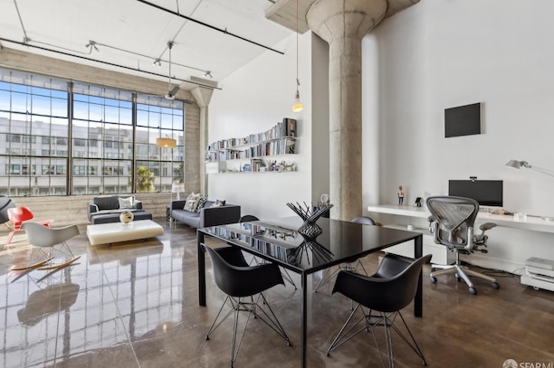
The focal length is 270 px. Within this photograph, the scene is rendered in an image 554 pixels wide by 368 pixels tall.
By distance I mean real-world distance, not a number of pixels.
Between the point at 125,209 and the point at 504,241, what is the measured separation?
7826 millimetres

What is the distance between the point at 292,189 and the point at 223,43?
3721 mm

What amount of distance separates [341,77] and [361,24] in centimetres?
94

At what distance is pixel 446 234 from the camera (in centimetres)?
345

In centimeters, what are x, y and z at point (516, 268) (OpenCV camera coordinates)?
(320, 113, 369)

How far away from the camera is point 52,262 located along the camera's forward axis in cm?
405

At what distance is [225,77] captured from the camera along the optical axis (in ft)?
27.0

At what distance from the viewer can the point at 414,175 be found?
15.4 feet

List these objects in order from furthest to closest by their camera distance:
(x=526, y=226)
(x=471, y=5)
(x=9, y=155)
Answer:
1. (x=9, y=155)
2. (x=471, y=5)
3. (x=526, y=226)

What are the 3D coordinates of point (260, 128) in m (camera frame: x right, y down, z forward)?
(-0.42, -1.38, 6.80)

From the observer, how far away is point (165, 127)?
889cm

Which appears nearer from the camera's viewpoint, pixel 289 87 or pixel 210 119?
pixel 289 87

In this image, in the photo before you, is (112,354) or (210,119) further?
(210,119)

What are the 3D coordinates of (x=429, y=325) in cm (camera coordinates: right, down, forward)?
(133, 124, 240)

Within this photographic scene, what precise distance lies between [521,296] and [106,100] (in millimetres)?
9754

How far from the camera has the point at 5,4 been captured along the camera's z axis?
473 cm

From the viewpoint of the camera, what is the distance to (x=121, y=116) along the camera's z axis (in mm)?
8114

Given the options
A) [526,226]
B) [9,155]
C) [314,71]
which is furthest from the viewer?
[9,155]

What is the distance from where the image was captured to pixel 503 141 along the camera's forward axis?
377 cm

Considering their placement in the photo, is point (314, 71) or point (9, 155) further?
point (9, 155)

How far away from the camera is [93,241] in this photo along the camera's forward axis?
4.86m

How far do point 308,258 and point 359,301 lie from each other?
1.52 feet

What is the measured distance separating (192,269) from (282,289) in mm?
1434
